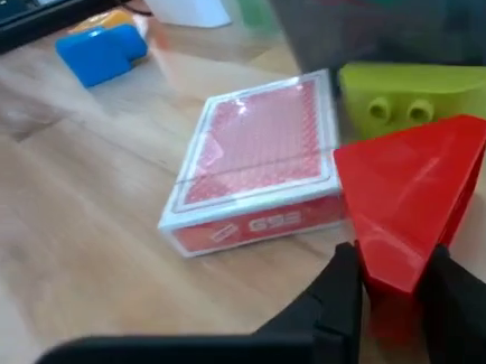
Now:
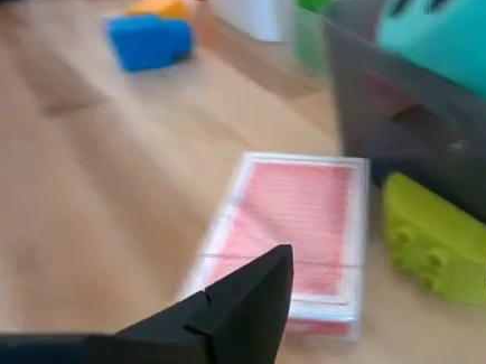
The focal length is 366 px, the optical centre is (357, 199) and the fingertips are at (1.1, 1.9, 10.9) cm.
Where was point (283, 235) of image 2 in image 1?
[256, 145]
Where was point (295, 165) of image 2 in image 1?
[256, 94]
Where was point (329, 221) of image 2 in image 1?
[299, 123]
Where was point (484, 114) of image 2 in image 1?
out of view
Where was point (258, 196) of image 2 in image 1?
[225, 126]
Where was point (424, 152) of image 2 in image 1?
[379, 20]
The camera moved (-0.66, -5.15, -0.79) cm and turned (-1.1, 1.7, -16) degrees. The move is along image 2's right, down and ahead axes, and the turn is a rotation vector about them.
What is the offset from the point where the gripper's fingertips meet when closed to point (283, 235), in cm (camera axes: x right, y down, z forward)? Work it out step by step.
In image 1: (256, 145)
Lens distortion: small
With the camera's turn undone = (256, 145) rotated by (1.1, -1.7, 16) degrees = (264, 110)
Disparity in y = 110 − 235 = -125 px
Pixels from centre = 110 − 199 = -89 px
Depth = (focal length × move down − pixels from centre × move ahead) / disparity = (366 × (-5.15) − (-89) × (-0.79)) / (-125) = (-1884.9 − 70.31) / (-125) = -1955.21 / (-125) = 15.6 cm
Right of the camera = (x − centre x) × depth / focal length = (283 − 357) × 15.6 / 366 = -3.2 cm
Down from the camera = (y − centre y) × depth / focal length = (235 − 199) × 15.6 / 366 = 1.5 cm
Offset = (right, down, depth) − fingertips = (-3.2, 1.5, 15.6) − (1.1, 1.9, 10.9) = (-4.3, -0.4, 4.7) cm
Between the fingers? no
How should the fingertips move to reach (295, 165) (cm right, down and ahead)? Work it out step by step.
In image 1: (256, 94)
Lens distortion: small
With the camera's turn undone = (256, 94) rotated by (1.1, -1.7, 16) degrees = (278, 60)
Disparity in y = 60 − 165 = -105 px
Pixels from centre = 60 − 199 = -139 px
Depth = (focal length × move down − pixels from centre × move ahead) / disparity = (366 × (-5.15) − (-139) × (-0.79)) / (-105) = (-1884.9 − 109.81) / (-105) = -1994.71 / (-105) = 19.0 cm
Right of the camera = (x − centre x) × depth / focal length = (295 − 357) × 19.0 / 366 = -3.2 cm
Down from the camera = (y − centre y) × depth / focal length = (165 − 199) × 19.0 / 366 = -1.8 cm
Offset = (right, down, depth) − fingertips = (-3.2, -1.8, 19.0) − (1.1, 1.9, 10.9) = (-4.3, -3.7, 8.1) cm
Between the fingers? no
